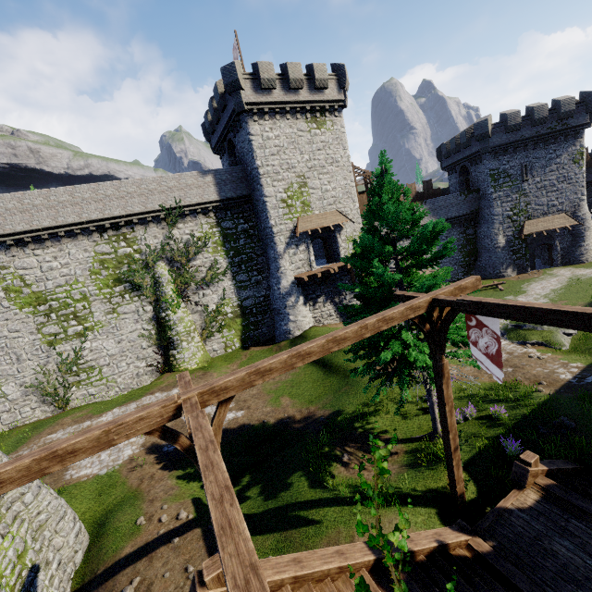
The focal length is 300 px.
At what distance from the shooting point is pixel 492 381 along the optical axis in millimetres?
15672

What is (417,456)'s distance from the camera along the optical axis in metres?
11.3

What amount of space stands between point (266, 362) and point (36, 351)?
24.8 m

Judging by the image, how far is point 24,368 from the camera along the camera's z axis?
21.7 m

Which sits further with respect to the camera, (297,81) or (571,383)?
(297,81)

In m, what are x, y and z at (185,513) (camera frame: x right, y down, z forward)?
(-4.17, 8.23, 11.18)

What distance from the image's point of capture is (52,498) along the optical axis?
10531 millimetres

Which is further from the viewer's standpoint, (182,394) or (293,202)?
(293,202)

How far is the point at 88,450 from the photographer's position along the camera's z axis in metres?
4.51

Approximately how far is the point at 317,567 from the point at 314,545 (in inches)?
179

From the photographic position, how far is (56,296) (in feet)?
72.5

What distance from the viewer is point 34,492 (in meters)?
10.0

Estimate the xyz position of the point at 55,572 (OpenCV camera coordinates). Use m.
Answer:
(-7.80, 8.94, 9.59)

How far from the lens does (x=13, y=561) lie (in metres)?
8.52

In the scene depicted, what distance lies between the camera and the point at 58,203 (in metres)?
21.3

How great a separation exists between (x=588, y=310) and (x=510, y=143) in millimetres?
35580

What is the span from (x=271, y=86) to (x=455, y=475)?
2763 cm

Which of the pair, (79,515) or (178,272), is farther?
(178,272)

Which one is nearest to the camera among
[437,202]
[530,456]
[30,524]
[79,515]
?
[530,456]

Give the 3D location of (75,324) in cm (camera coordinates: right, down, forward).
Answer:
(-1696, 217, 2275)

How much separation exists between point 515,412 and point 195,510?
13393 mm

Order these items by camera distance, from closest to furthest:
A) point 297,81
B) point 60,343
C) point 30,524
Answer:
point 30,524, point 60,343, point 297,81

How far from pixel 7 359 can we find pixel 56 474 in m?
11.5
